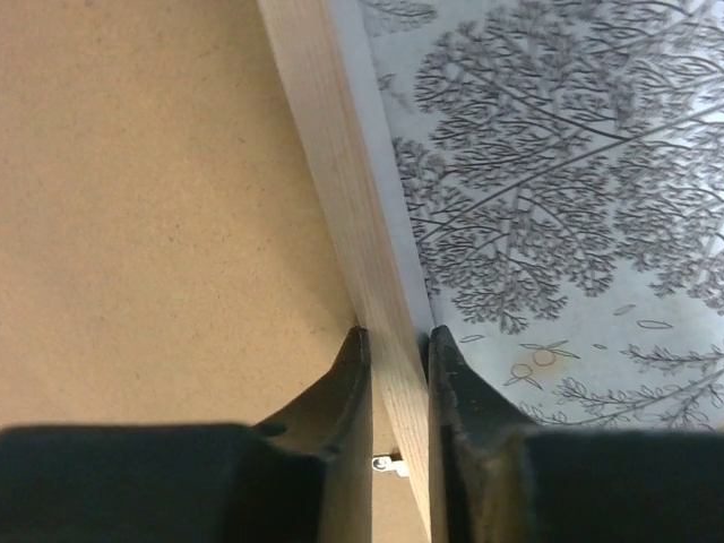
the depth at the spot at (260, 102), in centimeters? 13.3 cm
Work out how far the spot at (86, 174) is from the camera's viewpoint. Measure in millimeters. 161 mm
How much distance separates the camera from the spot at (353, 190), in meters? 0.130 m
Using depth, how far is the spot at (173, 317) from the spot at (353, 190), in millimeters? 91 mm
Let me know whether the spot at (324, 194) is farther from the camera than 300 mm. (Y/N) N
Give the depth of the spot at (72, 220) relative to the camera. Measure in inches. 6.8 in
